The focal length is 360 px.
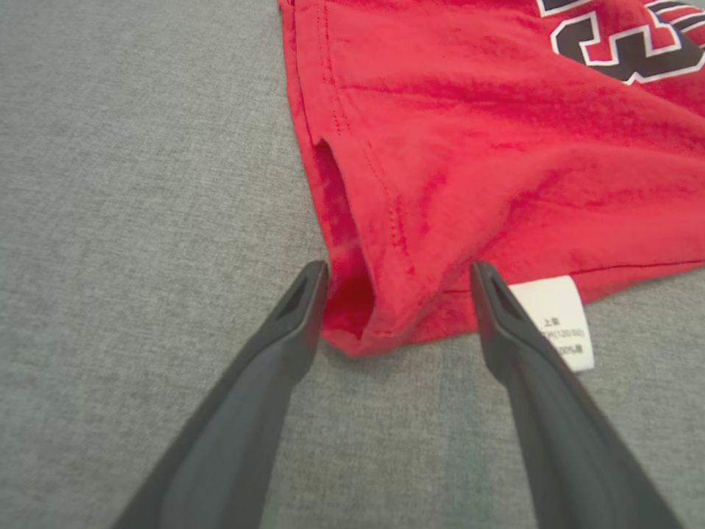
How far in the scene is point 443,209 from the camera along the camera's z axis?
0.130 m

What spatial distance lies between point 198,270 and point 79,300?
3.5 cm

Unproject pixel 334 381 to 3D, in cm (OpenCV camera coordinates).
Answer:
(-0.5, 3.5, 10.8)

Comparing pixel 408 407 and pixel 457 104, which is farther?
pixel 457 104

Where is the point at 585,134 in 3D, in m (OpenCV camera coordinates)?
(0.112, -0.063, 0.159)

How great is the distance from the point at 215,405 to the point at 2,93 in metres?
0.185

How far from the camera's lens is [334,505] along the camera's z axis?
9.7 cm

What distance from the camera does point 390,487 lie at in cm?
9.8

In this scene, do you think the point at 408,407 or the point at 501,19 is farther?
the point at 501,19

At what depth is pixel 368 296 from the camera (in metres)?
0.118

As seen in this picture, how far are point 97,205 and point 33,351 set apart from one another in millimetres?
51

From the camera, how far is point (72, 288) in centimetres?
11.7

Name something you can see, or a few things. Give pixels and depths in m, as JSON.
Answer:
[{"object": "care label", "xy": [564, 315], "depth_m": 0.110}]

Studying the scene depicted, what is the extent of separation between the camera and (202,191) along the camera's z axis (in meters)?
0.136

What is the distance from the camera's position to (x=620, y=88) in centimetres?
15.6

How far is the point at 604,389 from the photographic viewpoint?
0.109 metres

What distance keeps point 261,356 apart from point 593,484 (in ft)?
0.205

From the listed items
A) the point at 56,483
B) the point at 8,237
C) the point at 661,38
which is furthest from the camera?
the point at 661,38
